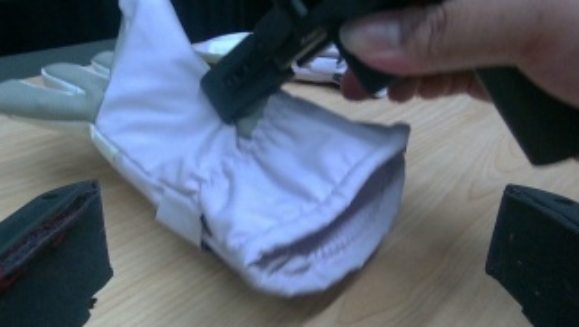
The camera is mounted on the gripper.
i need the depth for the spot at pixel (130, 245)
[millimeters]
194 millimeters
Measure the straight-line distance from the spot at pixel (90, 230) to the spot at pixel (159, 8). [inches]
6.2 inches
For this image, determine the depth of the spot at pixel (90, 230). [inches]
3.2 inches
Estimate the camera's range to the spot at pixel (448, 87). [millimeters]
171 millimeters
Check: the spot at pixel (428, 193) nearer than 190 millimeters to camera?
No
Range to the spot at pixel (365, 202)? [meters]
0.162 meters
